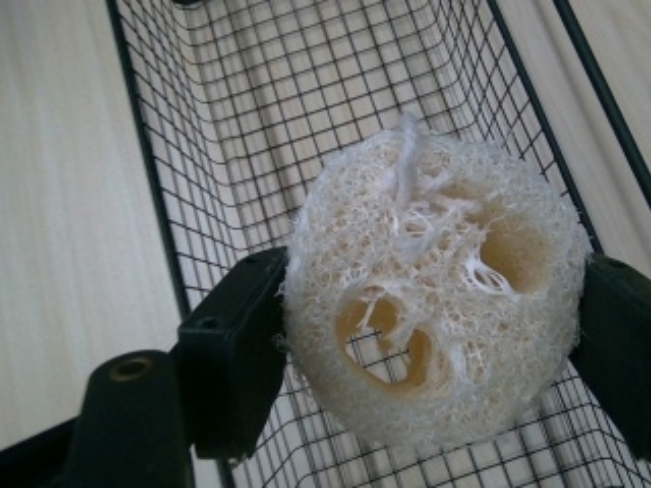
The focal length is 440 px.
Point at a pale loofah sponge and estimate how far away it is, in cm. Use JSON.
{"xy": [440, 242], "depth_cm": 7.1}
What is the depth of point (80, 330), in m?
0.237
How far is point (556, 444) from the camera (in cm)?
21.7
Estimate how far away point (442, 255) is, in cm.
7.1
